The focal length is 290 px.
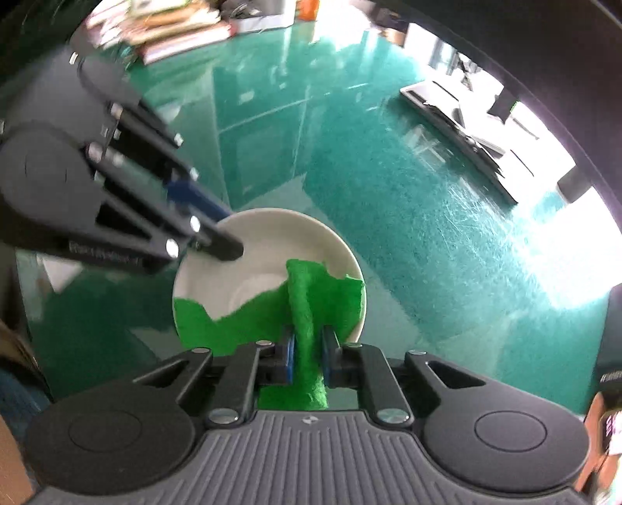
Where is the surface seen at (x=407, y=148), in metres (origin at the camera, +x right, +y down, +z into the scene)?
(0.120, -0.137, 0.311)

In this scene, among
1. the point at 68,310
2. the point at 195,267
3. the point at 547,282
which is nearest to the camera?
the point at 195,267

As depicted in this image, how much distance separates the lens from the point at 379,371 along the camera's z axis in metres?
0.08

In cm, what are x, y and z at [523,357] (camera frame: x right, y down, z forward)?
(22.9, 9.9, 23.2)

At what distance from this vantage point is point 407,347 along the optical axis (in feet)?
0.74

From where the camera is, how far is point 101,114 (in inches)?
3.80

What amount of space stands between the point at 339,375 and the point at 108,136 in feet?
0.45

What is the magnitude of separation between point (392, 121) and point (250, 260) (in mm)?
279

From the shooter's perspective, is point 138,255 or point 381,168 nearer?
point 138,255

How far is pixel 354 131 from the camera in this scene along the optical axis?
1.016ft

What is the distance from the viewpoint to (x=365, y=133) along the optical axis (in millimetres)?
311

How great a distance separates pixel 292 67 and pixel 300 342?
398 mm

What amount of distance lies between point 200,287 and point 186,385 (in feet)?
0.35

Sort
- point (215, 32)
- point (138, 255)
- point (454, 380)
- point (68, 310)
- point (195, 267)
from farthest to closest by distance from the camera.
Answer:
1. point (215, 32)
2. point (68, 310)
3. point (195, 267)
4. point (138, 255)
5. point (454, 380)

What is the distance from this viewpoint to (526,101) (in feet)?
0.74

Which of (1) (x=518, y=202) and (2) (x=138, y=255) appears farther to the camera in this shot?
(1) (x=518, y=202)

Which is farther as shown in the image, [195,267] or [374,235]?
[374,235]

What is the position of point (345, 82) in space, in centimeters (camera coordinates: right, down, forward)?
(5.4, -25.6, 35.0)

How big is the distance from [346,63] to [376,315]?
384 millimetres

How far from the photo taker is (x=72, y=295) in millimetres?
196

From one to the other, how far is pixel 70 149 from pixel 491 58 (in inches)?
15.74

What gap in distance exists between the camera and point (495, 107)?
32.7cm

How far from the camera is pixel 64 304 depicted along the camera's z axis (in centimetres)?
19.2
